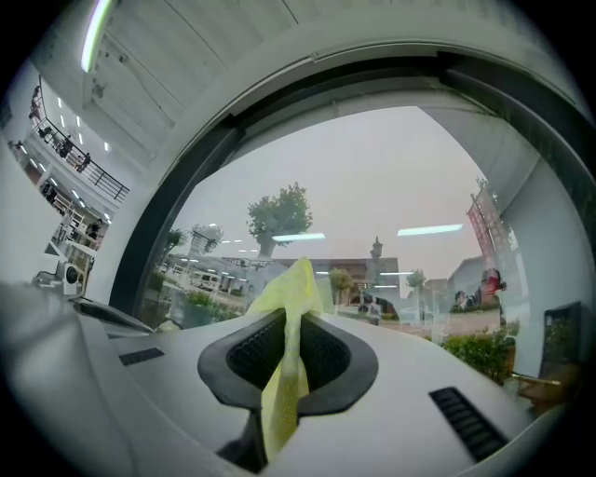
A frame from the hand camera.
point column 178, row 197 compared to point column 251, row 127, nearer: point column 178, row 197
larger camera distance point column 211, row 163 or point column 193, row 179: point column 211, row 163
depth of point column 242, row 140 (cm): 104.3
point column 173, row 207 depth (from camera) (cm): 58.9
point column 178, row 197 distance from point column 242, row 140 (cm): 78.6
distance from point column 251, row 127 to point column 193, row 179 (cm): 71.4
